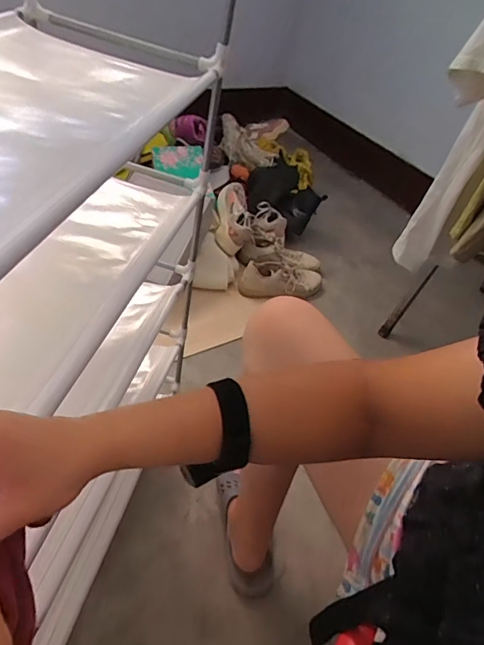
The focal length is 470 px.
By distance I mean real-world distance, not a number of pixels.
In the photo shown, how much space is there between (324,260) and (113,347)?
1.079 meters

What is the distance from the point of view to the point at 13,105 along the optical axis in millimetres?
441

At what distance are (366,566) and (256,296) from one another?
3.128ft

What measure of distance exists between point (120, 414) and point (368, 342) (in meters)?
1.175

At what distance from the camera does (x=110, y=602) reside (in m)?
0.768

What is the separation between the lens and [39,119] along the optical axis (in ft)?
1.429

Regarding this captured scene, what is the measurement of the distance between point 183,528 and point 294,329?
48.6 cm

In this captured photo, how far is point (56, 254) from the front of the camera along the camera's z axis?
565mm

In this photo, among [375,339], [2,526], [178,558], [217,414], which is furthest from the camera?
[375,339]

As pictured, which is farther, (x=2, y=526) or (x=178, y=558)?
(x=178, y=558)

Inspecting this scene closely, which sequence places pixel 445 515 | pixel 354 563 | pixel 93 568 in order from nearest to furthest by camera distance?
pixel 445 515 → pixel 354 563 → pixel 93 568

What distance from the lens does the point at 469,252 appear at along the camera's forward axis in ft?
3.094

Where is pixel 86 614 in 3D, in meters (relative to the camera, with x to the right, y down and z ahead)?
(-0.249, 0.468, 0.745)

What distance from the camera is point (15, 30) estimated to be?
55.6 centimetres

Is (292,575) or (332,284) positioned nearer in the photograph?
(292,575)

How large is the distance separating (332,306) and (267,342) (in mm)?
918

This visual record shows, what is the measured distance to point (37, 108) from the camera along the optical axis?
448mm

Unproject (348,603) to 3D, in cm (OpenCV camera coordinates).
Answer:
(12.4, 32.7, 54.1)

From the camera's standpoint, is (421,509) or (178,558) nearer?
(421,509)

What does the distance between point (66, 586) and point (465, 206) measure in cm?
99.5

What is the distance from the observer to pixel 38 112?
44.4 centimetres

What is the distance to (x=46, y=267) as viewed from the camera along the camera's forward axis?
1.852 feet

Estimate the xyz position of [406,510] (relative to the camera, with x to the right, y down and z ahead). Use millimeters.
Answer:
(185, 211, 522)
